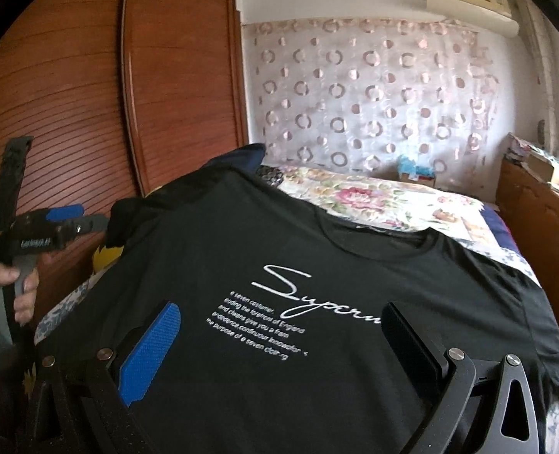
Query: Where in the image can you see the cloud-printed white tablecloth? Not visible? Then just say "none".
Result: none
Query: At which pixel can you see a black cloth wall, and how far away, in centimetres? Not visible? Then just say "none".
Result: none
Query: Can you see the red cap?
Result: no
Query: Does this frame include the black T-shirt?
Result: yes
